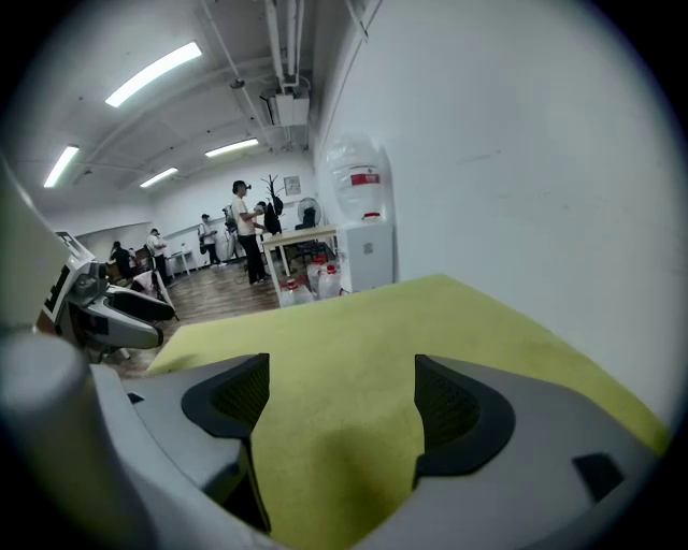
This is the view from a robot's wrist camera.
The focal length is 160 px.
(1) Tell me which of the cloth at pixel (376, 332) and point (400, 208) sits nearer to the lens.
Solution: The cloth at pixel (376, 332)
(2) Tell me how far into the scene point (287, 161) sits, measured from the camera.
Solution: 3869 millimetres
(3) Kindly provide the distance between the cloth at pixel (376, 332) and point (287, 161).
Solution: 5160 millimetres
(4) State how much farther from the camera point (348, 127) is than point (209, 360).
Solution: 967 millimetres
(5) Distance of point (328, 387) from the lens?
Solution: 141 millimetres
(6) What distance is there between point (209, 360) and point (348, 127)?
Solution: 1744 millimetres
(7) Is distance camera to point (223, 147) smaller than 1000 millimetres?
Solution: No
